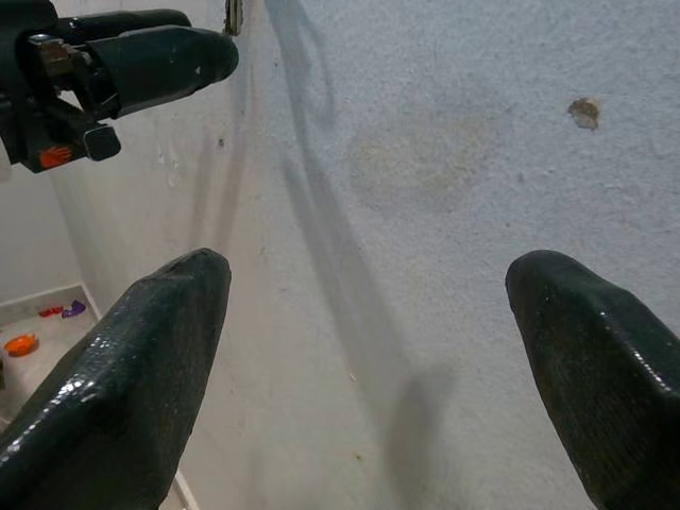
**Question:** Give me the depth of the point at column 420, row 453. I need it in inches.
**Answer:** 8.6 in

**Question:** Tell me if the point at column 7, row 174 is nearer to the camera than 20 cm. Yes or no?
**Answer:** Yes

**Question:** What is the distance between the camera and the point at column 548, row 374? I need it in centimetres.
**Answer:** 8.3 cm

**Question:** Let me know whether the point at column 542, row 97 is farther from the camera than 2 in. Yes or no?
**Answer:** Yes

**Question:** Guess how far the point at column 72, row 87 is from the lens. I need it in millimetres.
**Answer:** 157 mm

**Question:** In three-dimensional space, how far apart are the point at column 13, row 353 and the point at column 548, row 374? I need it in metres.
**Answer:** 1.510 m

